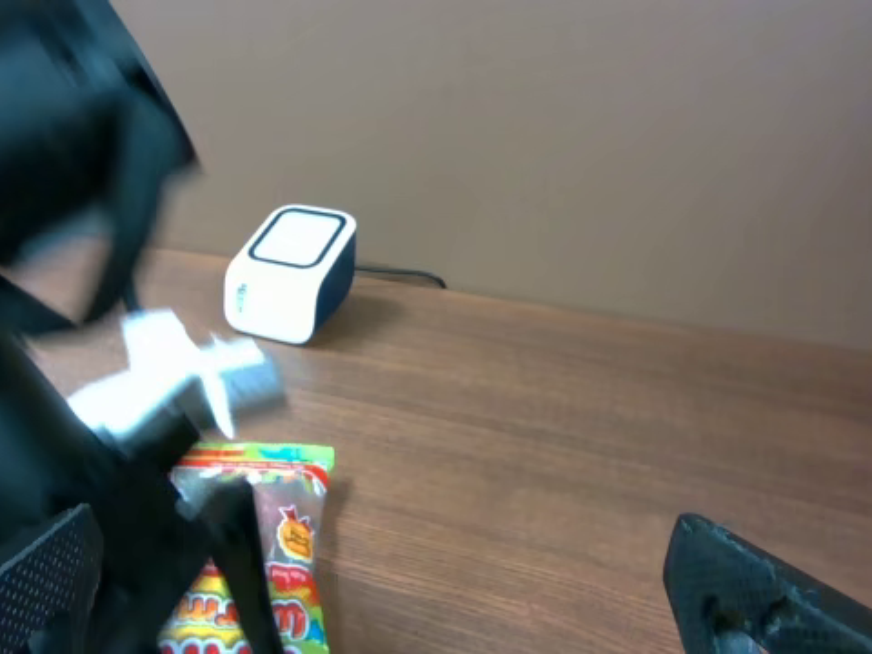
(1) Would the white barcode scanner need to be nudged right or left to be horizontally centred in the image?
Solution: Right.
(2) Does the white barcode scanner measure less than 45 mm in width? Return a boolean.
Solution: False
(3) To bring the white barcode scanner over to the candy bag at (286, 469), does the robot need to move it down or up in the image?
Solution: Down.
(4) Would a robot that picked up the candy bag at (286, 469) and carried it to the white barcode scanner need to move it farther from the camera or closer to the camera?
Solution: Farther.
